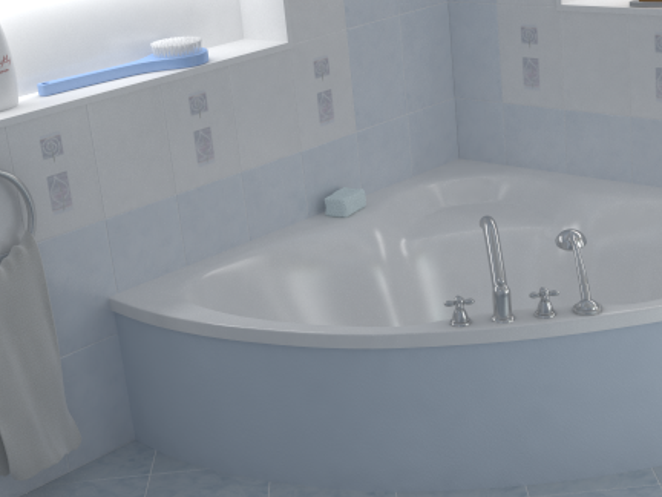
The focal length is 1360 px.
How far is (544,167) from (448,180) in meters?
0.33

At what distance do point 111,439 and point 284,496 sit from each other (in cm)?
62

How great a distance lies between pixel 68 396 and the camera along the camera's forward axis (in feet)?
12.3

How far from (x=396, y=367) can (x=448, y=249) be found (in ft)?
3.27

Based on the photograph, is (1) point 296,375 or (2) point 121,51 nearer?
(1) point 296,375

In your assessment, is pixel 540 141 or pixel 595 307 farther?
pixel 540 141

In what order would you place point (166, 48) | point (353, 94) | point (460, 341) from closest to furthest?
point (460, 341)
point (166, 48)
point (353, 94)

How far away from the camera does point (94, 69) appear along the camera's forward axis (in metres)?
3.89

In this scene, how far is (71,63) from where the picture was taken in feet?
12.6

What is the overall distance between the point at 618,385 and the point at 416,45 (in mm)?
1618

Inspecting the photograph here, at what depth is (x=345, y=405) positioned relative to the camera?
3454 millimetres

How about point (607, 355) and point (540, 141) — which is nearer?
point (607, 355)

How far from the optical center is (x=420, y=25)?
15.0ft

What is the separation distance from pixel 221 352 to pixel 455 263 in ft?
3.41

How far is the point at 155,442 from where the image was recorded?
3.87 metres

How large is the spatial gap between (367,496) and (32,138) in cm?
126

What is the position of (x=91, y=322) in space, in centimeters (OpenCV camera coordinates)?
(-66, 21, 378)

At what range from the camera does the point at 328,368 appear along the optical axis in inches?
135

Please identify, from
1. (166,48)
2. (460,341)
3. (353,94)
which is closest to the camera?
(460,341)

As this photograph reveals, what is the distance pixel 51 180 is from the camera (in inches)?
142

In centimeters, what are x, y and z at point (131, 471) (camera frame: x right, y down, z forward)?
(-55, 62, 376)

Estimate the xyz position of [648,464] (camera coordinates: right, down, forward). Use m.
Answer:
(0.82, 0.56, 3.48)

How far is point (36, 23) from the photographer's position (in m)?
3.73
